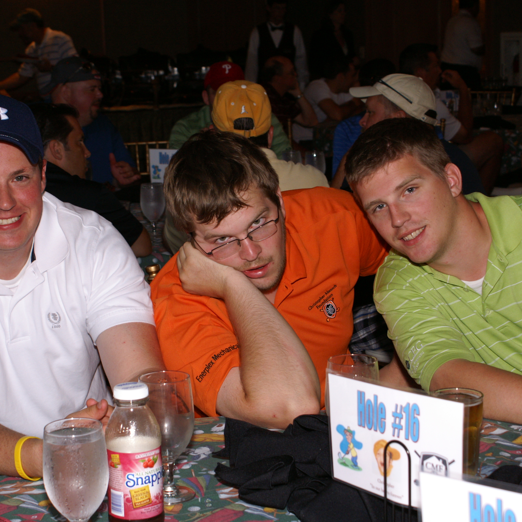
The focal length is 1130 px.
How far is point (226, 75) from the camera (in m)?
4.605
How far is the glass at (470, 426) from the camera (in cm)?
157.9
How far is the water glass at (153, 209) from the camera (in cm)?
343.0
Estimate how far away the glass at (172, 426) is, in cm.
154.2
